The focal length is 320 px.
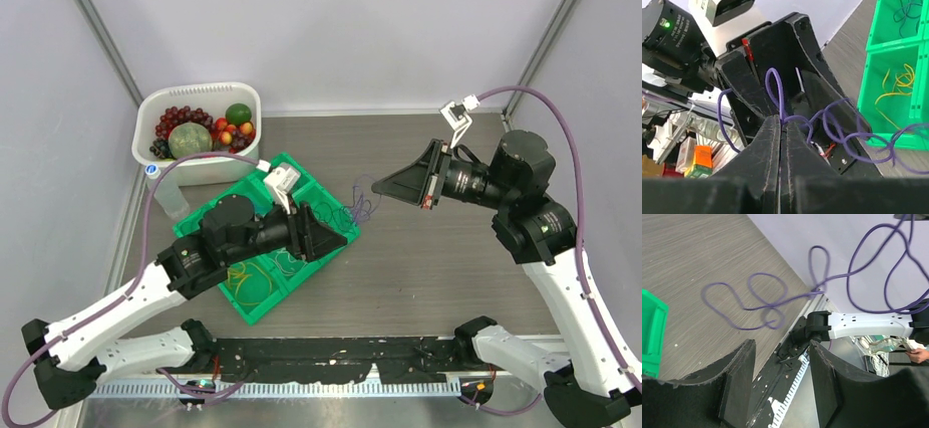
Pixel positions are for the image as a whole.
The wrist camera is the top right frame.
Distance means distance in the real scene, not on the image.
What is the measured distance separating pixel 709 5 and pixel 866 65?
16.76 inches

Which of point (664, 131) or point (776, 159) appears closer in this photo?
point (776, 159)

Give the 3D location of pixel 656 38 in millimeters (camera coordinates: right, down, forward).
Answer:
(-116, -62, 280)

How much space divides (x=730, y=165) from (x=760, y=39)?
0.621 ft

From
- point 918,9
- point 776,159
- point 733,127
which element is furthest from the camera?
point 733,127

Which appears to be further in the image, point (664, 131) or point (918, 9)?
point (664, 131)

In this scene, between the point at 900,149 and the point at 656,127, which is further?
the point at 656,127

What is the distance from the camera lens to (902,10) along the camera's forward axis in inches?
25.48

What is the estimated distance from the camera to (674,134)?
1.382m

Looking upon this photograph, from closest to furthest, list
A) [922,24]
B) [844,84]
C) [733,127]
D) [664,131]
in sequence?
1. [922,24]
2. [844,84]
3. [733,127]
4. [664,131]

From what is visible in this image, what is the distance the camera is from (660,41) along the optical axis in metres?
0.283

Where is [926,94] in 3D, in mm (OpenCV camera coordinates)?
(220, -19, 489)

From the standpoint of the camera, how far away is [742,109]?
265mm

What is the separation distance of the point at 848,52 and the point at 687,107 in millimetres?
471

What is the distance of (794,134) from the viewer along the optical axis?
116 mm

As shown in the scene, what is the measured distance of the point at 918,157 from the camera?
1.785ft

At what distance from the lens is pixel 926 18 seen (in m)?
0.523

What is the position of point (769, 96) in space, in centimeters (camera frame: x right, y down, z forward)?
(-1.3, -0.9, 25.9)

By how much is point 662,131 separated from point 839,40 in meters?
0.989

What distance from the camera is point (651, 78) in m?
0.369

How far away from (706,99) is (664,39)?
2.178 ft

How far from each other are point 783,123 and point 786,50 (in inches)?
6.21

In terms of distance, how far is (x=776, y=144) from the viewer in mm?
105
